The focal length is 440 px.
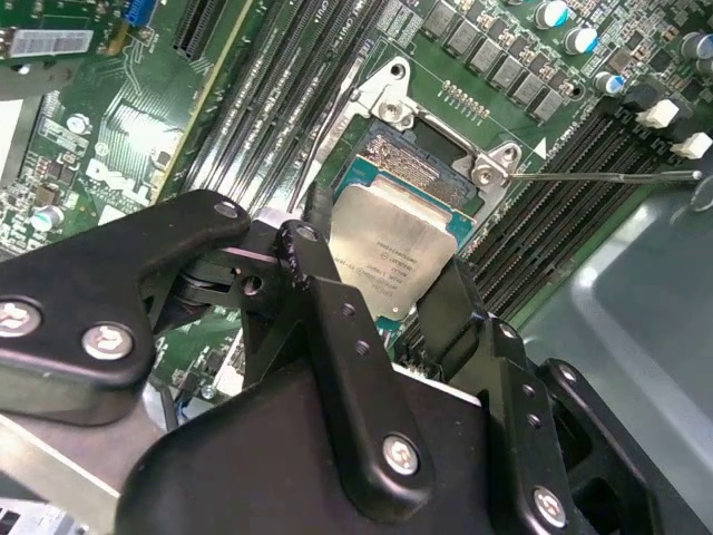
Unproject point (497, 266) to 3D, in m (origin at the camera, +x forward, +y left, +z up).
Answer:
(0.201, -0.065, -0.001)

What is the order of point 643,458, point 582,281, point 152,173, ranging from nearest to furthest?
point 643,458
point 152,173
point 582,281

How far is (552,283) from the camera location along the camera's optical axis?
207mm

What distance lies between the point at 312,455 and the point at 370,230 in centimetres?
8.7

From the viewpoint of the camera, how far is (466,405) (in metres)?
0.089

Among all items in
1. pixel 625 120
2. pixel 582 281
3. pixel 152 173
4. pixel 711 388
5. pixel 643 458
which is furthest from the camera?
pixel 582 281

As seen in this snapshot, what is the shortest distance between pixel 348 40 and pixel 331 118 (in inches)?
1.11

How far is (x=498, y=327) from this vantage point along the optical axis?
0.120 meters

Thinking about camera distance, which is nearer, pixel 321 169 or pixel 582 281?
pixel 321 169

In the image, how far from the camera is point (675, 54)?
0.164 metres

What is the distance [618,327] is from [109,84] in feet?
0.722

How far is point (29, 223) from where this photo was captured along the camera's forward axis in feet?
0.627

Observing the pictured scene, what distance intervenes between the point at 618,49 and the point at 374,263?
0.398 ft

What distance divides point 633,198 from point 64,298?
20.9 cm

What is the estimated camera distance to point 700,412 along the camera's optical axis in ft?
0.440

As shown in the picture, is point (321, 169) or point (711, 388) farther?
point (321, 169)

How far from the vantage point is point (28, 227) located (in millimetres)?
192

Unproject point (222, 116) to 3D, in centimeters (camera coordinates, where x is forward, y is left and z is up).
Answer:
(16.9, 5.1, 5.7)

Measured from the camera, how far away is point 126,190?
185 millimetres

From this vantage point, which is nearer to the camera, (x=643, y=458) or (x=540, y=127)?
(x=643, y=458)

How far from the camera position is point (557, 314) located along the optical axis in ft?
0.673

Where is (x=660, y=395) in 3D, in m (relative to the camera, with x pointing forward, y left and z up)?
(0.147, -0.103, -0.044)

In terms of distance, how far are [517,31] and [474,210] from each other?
0.069 metres
